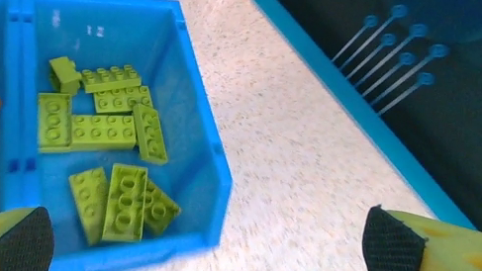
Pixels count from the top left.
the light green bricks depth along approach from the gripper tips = 25.2 cm
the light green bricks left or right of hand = left
